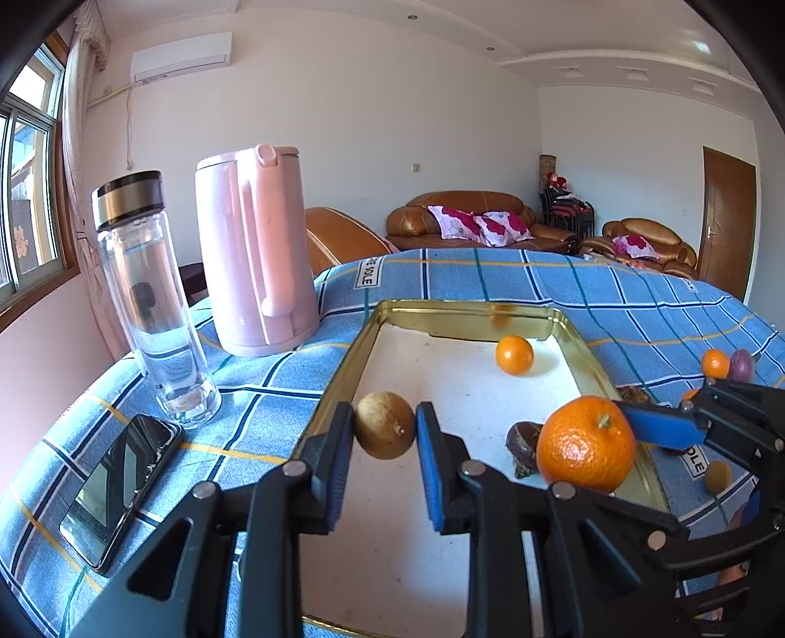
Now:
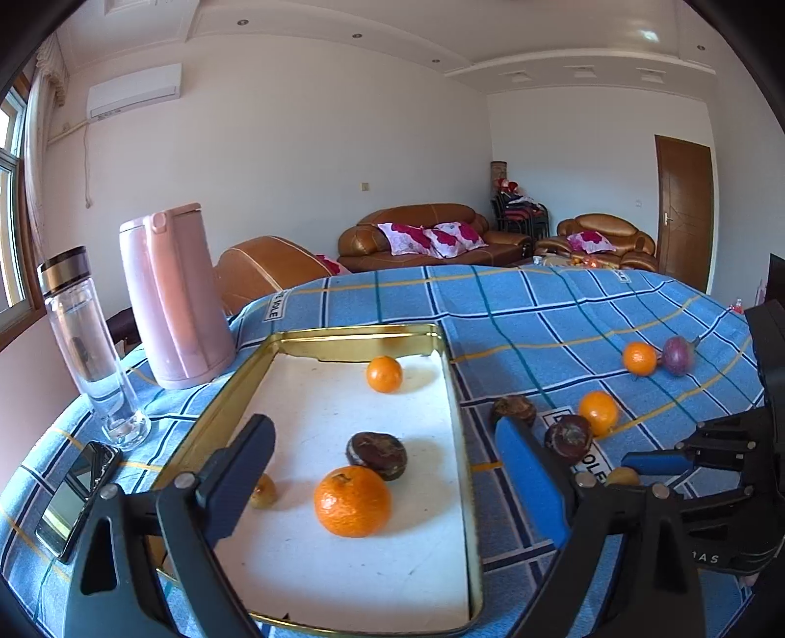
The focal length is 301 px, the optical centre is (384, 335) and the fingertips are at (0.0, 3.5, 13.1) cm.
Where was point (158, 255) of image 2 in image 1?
[263, 192]
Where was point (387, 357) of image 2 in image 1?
[519, 337]
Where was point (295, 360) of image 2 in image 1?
[403, 333]
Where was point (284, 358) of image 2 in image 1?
[391, 329]
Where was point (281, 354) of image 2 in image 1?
[387, 324]
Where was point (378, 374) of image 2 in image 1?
[512, 354]
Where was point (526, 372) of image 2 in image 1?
[629, 366]
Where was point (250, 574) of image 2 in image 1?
[409, 591]
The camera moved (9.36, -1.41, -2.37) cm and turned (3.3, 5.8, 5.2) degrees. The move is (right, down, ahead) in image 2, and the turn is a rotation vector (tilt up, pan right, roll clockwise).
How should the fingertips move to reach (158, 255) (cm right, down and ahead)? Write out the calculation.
In image 1: (263, 192)
Lens distortion: too large to triangulate
Depth ~ 22.4 cm
Right of the camera ~ -21.9 cm
Down from the camera ~ -7.8 cm
From the fingertips = (right, down, depth) - fingertips = (-21.9, -7.8, 22.4) - (0.0, 3.5, 13.1) = (-21.9, -11.3, 9.3) cm
Is that point where the fingertips would close? no
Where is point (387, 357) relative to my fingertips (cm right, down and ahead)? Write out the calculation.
In image 1: (519, 337)
Lens distortion: too large to triangulate
Depth ~ 28.3 cm
Right of the camera = (x - centre x) * depth / focal length = (387 - 384) * 28.3 / 301 = 0.3 cm
Down from the camera = (y - centre y) * depth / focal length = (357 - 335) * 28.3 / 301 = 2.1 cm
From the fingertips = (right, down, depth) - fingertips = (0.3, 2.1, 28.3) - (0.0, 3.5, 13.1) = (0.3, -1.4, 15.2) cm
Is that point where the fingertips would close? no
